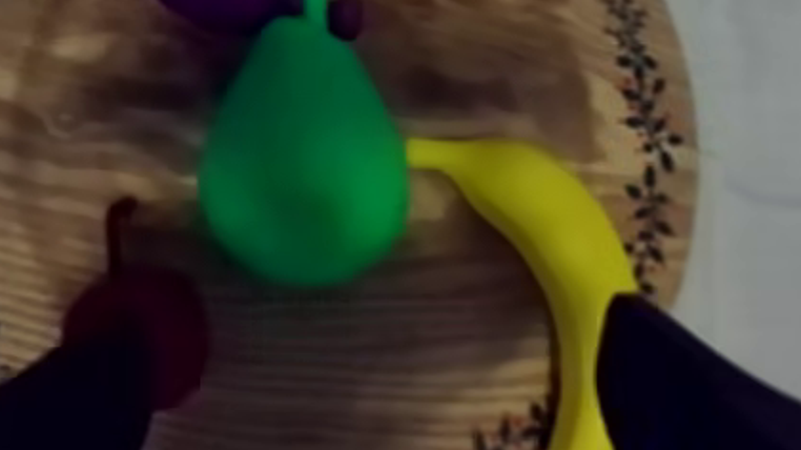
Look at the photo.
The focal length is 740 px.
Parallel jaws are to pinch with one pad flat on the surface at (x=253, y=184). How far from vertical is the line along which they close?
24 deg
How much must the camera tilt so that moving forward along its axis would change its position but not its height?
77 deg
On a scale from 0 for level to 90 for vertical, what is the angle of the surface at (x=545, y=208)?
22 deg
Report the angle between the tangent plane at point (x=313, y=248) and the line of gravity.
64 deg
